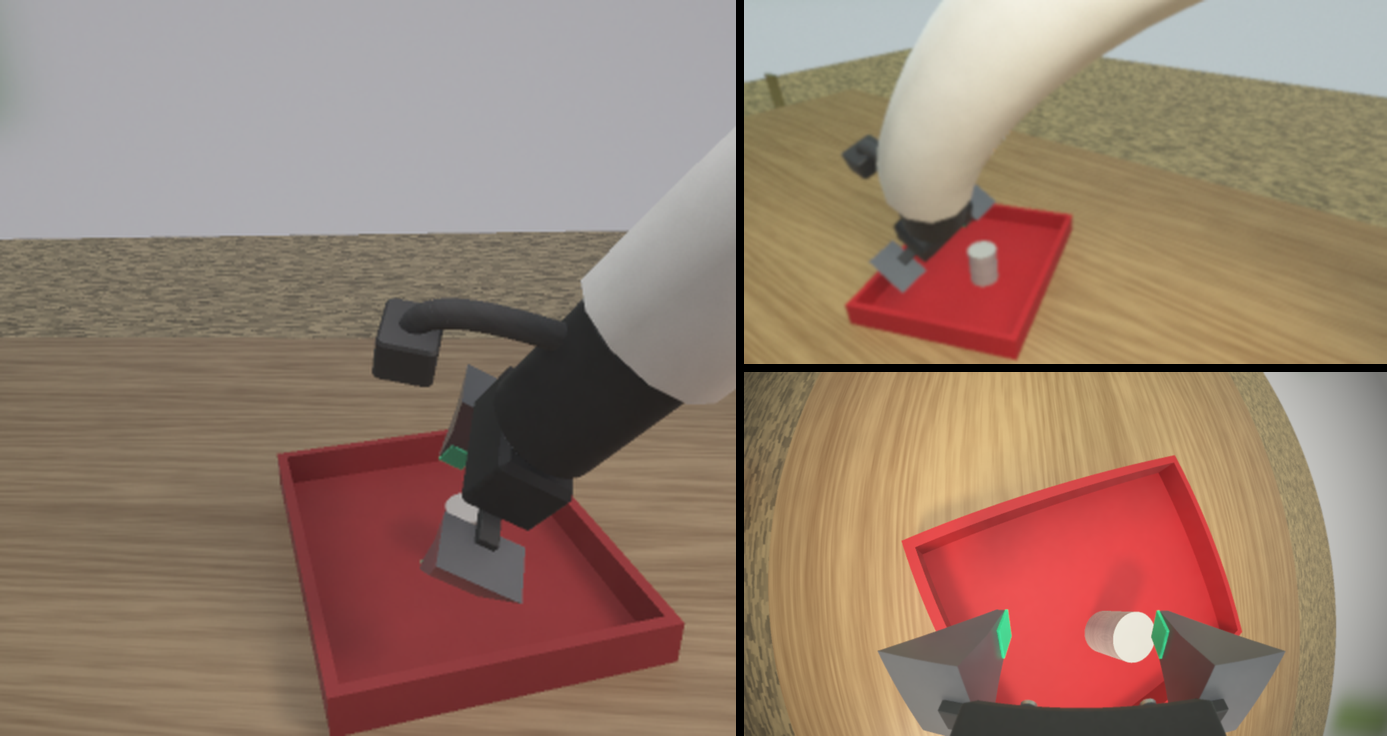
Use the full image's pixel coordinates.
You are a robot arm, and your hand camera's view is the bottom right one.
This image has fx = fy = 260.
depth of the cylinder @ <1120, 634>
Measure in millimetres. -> 168
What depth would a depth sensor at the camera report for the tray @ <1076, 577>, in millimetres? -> 215
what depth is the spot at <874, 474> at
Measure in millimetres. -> 172
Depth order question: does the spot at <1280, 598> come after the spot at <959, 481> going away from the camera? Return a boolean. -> true
